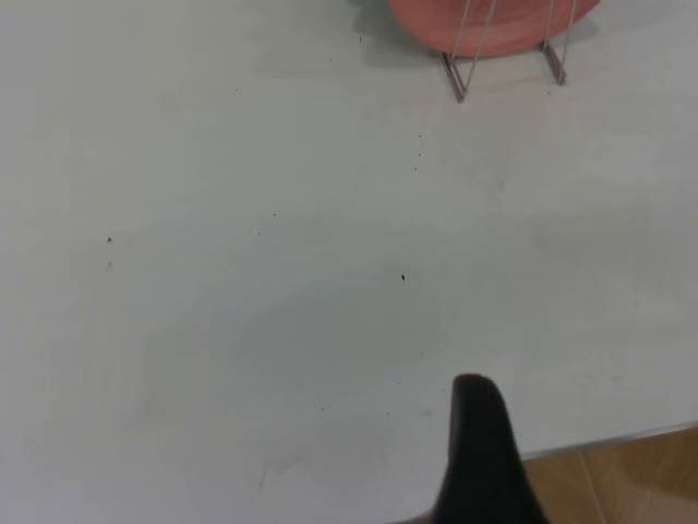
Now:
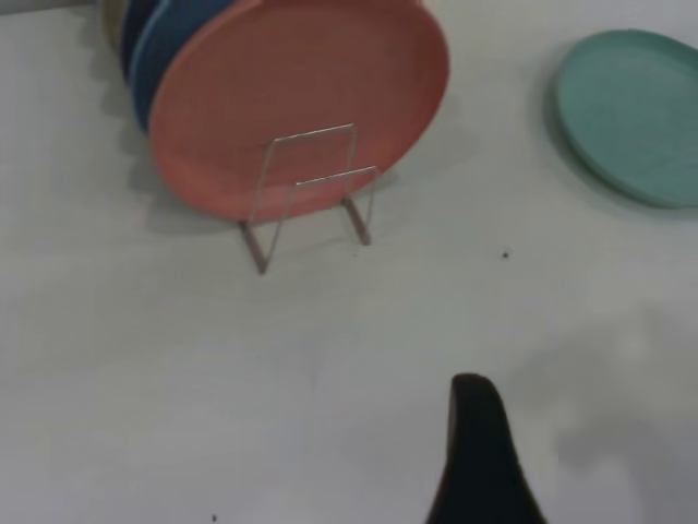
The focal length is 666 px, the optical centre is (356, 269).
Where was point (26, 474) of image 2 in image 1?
[233, 251]
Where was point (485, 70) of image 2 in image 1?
out of view
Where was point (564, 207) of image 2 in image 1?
out of view
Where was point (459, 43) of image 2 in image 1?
out of view
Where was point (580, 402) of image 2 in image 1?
out of view
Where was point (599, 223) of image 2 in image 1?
out of view
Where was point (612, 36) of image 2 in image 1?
out of view
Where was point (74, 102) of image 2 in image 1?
out of view
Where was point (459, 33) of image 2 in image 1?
out of view
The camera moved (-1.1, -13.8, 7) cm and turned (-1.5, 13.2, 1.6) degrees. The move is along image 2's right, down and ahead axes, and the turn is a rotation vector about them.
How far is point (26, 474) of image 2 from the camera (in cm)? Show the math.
Same point in image 1: (233, 251)
Lens distortion: small
Without the rotation = (233, 251) rotated by (1.5, -13.2, -1.6) degrees = (63, 237)
Shift in y = 237 - 474 = -237 px
Pixels from centre = 237 - 269 = -32 px
Depth = (focal length * move down - pixels from centre * move ahead) / shift = (666 * (-13.8) - (-32) * 7) / (-237) = (-9190.8 - (-224)) / (-237) = -8966.8 / (-237) = 37.8 cm
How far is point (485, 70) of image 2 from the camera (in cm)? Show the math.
Same point in image 1: out of view, so can't triangulate
Depth by eye ~ 61.5 cm
